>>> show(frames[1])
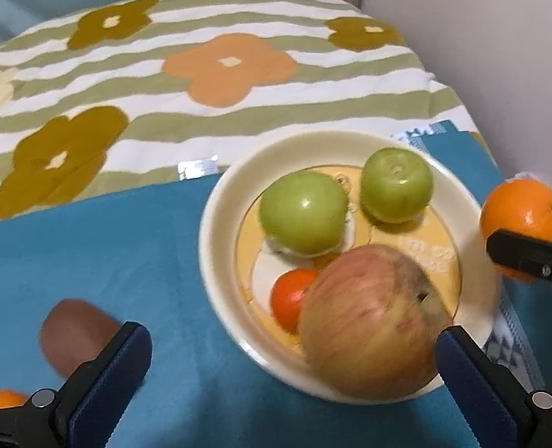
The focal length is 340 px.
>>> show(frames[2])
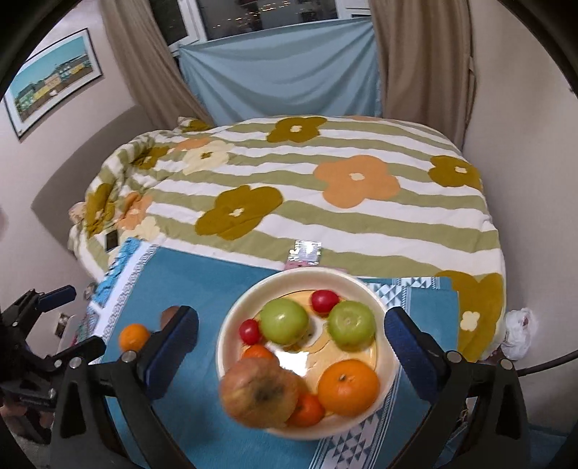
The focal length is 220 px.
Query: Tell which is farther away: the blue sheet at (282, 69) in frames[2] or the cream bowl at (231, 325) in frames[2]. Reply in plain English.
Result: The blue sheet is more distant.
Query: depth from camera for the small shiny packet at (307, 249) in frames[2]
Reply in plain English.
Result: It's about 563 millimetres away.
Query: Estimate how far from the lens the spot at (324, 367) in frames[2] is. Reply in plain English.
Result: About 225 millimetres.
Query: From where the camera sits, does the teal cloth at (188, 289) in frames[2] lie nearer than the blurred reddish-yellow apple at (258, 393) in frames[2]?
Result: no
